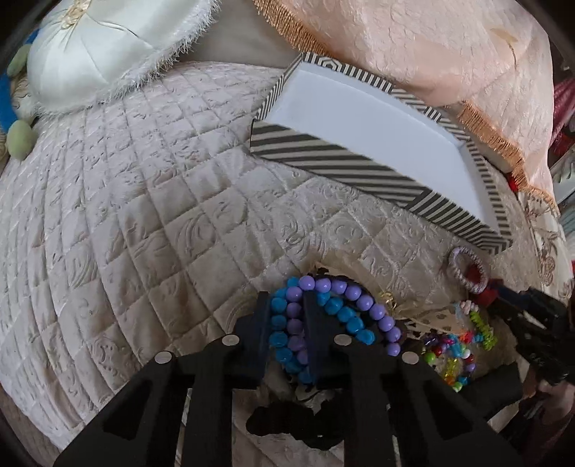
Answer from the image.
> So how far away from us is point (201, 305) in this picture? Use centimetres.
Close to 12.2 cm.
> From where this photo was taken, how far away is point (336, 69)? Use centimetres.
I'd say 25.3 cm.
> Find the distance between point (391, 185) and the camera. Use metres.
About 0.164 m from the camera.
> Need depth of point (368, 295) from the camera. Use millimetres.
114 mm or so.
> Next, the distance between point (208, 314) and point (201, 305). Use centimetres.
About 0.7 cm, straight-line.
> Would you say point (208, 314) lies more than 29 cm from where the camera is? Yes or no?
no
